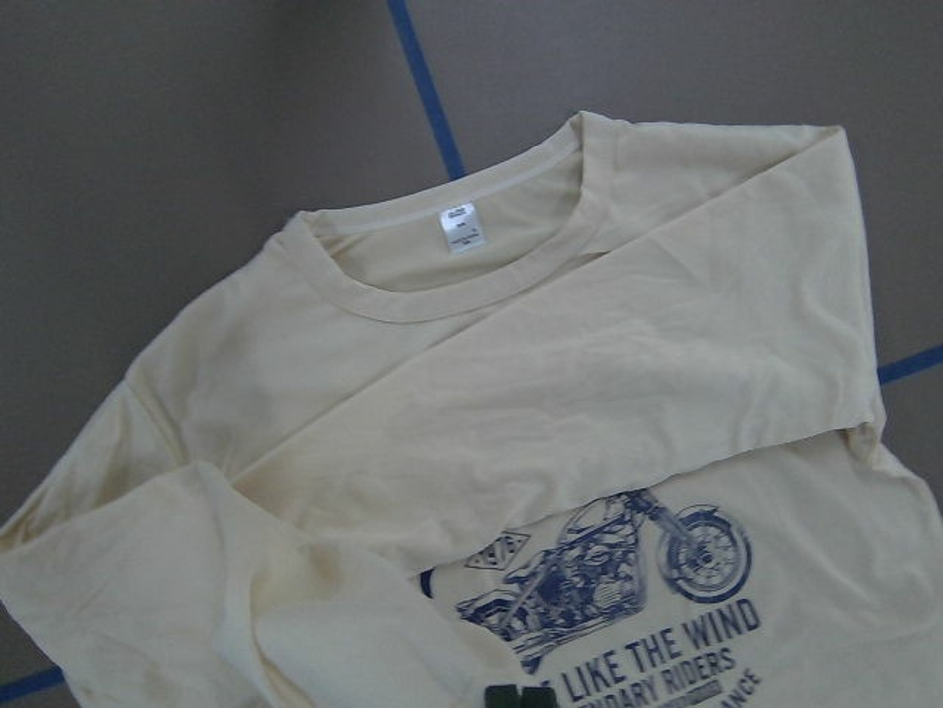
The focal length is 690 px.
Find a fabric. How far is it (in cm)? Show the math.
Location: (594, 427)
Edges: (100, 410), (881, 410)
Span in pixels = 881 − 100 = 781 px
Physical span ≈ 45.2 cm
Distance from the camera = focal length × physical span ÷ span in pixels = 690 × 45.2 ÷ 781 = 39.9 cm
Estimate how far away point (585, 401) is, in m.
0.396
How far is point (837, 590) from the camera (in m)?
0.387
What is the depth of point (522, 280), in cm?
40.1
